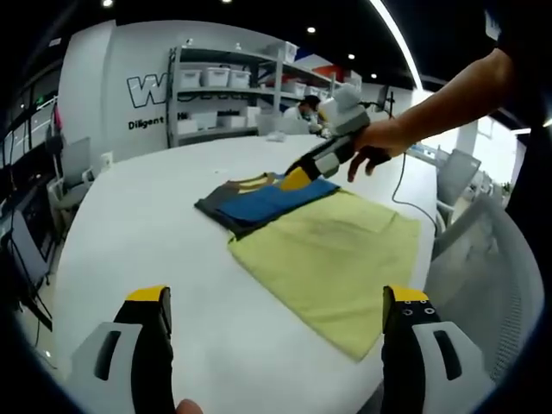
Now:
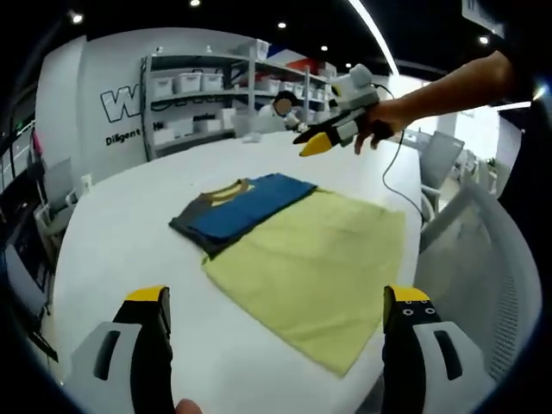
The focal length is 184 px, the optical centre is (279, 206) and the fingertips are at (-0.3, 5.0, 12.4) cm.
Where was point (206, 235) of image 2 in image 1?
[233, 218]
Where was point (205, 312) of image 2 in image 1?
[227, 289]
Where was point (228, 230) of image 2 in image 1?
[255, 216]
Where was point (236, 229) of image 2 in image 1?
[263, 216]
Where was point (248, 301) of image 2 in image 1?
[271, 281]
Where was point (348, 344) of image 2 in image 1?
[365, 330]
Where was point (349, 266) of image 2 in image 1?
[367, 260]
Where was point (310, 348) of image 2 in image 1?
[329, 330]
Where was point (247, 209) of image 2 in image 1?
[274, 199]
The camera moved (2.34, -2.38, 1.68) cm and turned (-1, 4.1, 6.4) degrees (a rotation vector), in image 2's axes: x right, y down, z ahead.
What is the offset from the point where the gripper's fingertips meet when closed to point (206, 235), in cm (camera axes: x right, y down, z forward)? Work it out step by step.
In image 1: (233, 218)
Lens distortion: too large to triangulate
Depth by eye ≈ 29.3 cm
Right of the camera ≈ -12.4 cm
Down from the camera ≈ 5.0 cm
From the fingertips = (right, down, depth) − fingertips = (-12.4, 5.0, 29.3) − (-0.3, 5.0, 12.4) = (-12.1, 0.0, 16.9) cm
If I closed now, would that point be between the fingertips? no
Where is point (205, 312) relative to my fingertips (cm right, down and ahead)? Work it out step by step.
In image 1: (227, 289)
Lens distortion: too large to triangulate
Depth by eye ≈ 18.3 cm
Right of the camera ≈ -9.0 cm
Down from the camera ≈ 12.9 cm
From the fingertips = (right, down, depth) − fingertips = (-9.0, 12.9, 18.3) − (-0.3, 5.0, 12.4) = (-8.7, 7.9, 5.9) cm
If I closed now, would that point be between the fingertips? no
